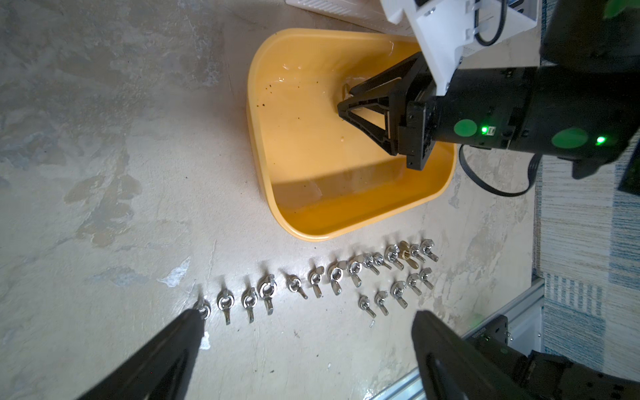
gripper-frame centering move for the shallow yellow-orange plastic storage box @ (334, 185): right by 3.0 centimeters, down by 2.6 centimeters
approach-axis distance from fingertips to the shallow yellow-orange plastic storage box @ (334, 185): 18.7 centimeters
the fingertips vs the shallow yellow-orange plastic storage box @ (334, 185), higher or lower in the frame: lower
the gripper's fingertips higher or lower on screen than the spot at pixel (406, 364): higher
